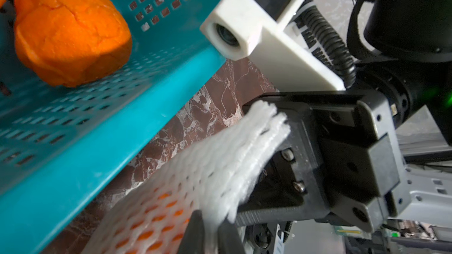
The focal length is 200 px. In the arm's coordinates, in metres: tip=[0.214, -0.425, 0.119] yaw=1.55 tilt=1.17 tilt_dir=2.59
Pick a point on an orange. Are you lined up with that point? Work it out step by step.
Orange: pixel (143, 237)
Going straight down, the gripper lands at: (109, 215)
Offset right in the image ≈ -0.026 m, ignoring height (the point only appears right of the landing spot because of the viewpoint)
Offset up in the image ≈ -0.006 m
Image right, in the arm's axes = (cos(yaw), sin(yaw)) = (cos(1.55), sin(1.55)) = (0.021, 1.000)
Image up, in the arm's axes = (-sin(yaw), cos(yaw)) = (-1.000, 0.021)
Move = offset right × image right + offset up × image up = -0.026 × (0.021, 1.000) + (-0.006) × (-1.000, 0.021) = (0.005, -0.026) m
Goal = tip + move = (0.214, -0.425) + (0.005, -0.026) = (0.219, -0.451) m
Distance to move = √(0.005² + (-0.026)²) = 0.026 m
Lined up (within 0.02 m)? 0.026 ≥ 0.02, so no
